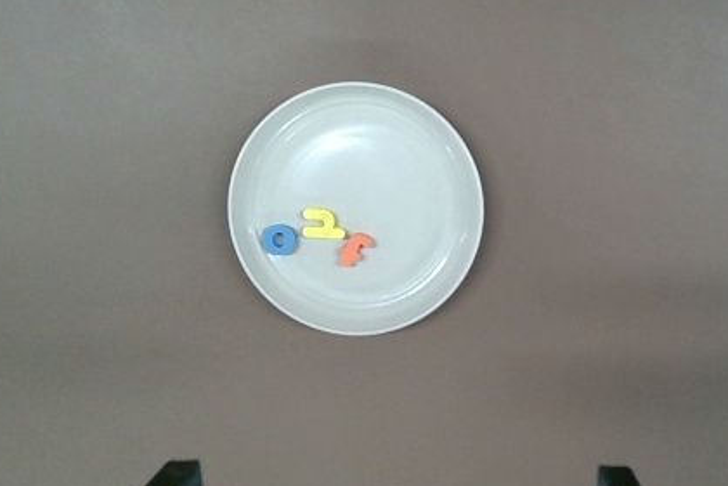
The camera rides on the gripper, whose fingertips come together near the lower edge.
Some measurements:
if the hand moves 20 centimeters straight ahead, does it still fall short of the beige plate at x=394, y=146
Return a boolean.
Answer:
true
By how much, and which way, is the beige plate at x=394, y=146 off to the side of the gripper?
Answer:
3.0 centimeters to the left
